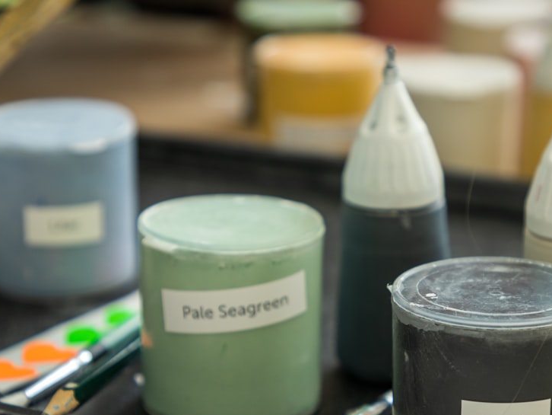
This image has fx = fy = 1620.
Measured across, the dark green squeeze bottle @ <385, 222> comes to 1.6 inches.
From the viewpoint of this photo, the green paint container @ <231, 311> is 23.0 inches away.
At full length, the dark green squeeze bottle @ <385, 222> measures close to 5.0 inches.
